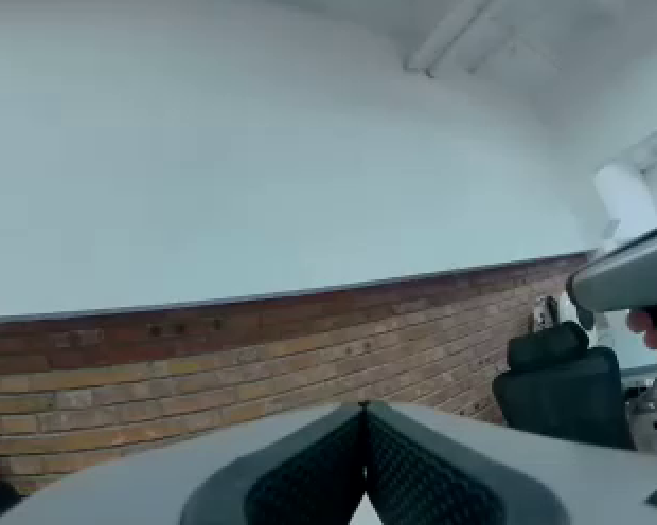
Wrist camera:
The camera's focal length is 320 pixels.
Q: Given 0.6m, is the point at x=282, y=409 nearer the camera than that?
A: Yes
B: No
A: B
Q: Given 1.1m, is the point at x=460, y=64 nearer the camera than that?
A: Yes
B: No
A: B
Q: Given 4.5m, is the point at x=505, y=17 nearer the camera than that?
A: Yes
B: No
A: A
